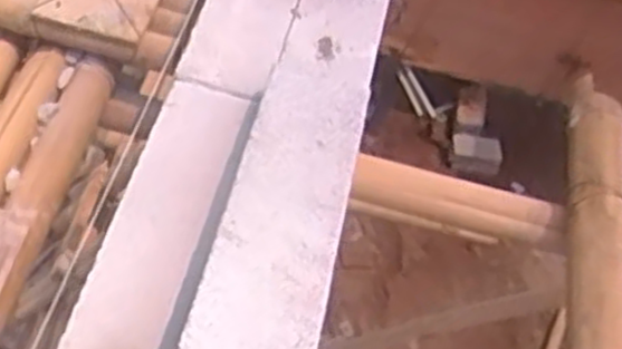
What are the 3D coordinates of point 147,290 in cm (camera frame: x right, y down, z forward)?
(-10.7, 7.6, 55.8)

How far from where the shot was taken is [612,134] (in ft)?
4.585

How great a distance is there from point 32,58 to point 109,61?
131mm

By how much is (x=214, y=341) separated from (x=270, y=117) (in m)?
0.181

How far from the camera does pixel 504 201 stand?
4.361 ft

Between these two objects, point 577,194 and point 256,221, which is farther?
point 577,194

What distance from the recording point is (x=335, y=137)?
59.8cm

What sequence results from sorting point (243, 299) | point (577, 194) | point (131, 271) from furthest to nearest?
point (577, 194) → point (131, 271) → point (243, 299)

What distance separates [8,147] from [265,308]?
815mm

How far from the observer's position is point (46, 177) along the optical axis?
1173 millimetres

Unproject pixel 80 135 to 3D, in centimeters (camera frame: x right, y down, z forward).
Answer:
(-34.4, -5.8, 125.3)

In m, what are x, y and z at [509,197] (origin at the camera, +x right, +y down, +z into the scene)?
(0.278, 0.032, 1.315)

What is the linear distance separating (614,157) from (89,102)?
2.590ft

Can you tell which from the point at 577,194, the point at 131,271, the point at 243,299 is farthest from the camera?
the point at 577,194

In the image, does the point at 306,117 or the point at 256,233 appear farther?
the point at 306,117

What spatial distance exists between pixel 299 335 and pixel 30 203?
0.742 m

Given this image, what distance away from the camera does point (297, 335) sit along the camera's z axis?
19.32 inches

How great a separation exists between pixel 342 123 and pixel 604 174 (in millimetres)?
844

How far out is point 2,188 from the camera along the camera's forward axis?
45.22 inches

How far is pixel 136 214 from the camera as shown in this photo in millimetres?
582

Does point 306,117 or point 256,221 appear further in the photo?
point 306,117

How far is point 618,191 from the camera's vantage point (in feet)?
4.305

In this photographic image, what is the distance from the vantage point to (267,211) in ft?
1.763
